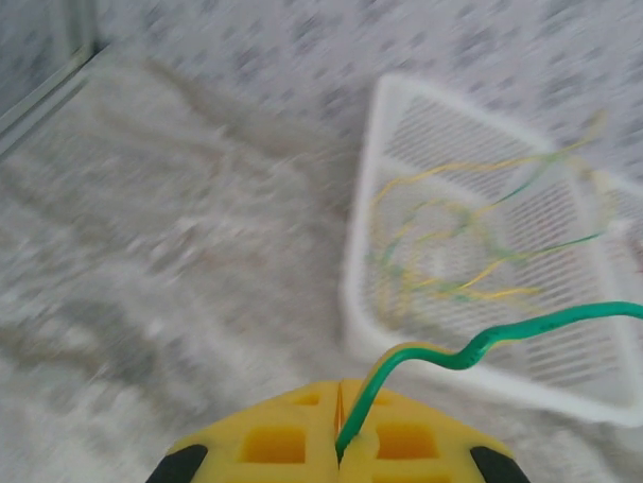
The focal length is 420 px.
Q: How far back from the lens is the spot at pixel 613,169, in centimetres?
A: 52.6
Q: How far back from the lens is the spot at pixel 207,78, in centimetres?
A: 53.4
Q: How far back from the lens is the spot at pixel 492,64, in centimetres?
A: 46.1
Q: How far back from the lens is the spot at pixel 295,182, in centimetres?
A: 47.1
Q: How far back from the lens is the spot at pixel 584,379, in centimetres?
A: 35.6
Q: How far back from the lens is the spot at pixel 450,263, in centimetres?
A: 46.9
